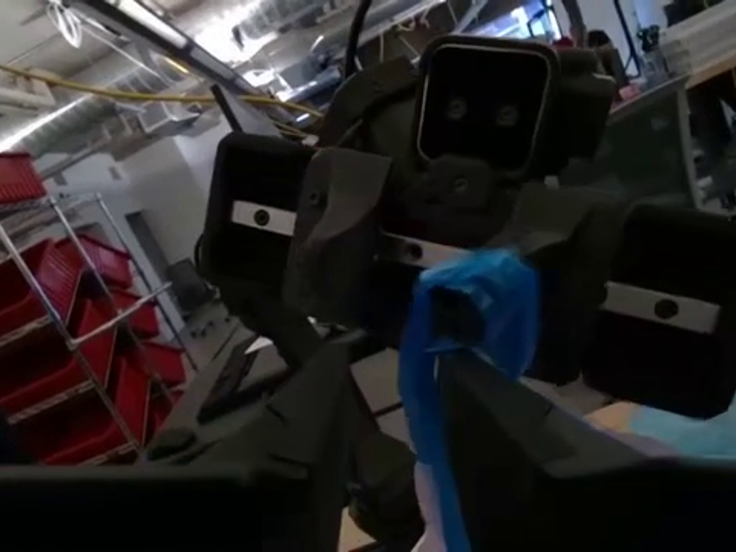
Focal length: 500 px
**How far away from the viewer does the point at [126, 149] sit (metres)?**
Its depth is about 4.88m.

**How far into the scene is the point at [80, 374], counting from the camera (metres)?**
I'd estimate 2.06m.

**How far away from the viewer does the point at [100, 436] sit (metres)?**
About 2.14m from the camera.

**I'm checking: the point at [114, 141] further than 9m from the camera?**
nope

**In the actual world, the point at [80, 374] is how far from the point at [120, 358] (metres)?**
0.30m

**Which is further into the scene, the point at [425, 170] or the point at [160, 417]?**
I'd go with the point at [160, 417].

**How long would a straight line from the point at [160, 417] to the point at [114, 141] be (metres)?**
About 3.48m apart.

